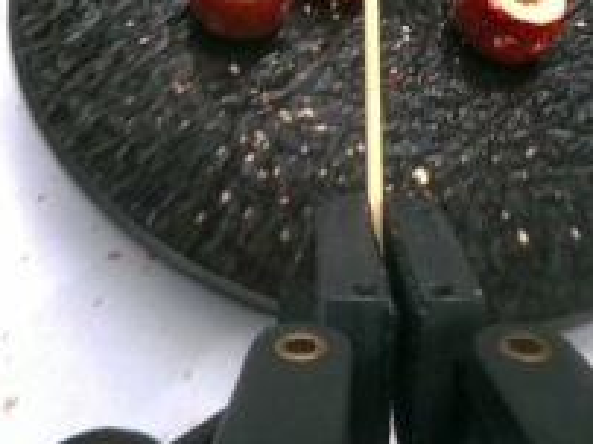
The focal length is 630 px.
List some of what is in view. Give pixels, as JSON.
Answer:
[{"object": "skewer", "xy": [369, 36]}]

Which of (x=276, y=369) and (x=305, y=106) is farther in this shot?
(x=305, y=106)

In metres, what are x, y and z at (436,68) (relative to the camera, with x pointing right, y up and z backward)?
(0.041, 0.045, -0.184)

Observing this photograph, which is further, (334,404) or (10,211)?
(10,211)

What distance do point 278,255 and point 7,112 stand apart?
89mm

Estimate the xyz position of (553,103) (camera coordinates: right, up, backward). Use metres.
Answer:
(0.074, 0.034, -0.180)

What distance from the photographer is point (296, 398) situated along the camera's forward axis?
6.3 cm

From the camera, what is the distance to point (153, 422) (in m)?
0.140

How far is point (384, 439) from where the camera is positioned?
0.082 meters

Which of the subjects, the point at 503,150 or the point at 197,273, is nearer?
the point at 197,273

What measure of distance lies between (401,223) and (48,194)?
10.4 centimetres

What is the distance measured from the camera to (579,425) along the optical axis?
2.29 inches

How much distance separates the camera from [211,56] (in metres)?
0.174

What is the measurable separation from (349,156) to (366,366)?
0.092 meters

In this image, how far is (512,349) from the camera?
0.235ft

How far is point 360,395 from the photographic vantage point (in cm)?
7.9

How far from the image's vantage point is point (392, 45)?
186 millimetres

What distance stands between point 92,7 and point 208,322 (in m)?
0.090
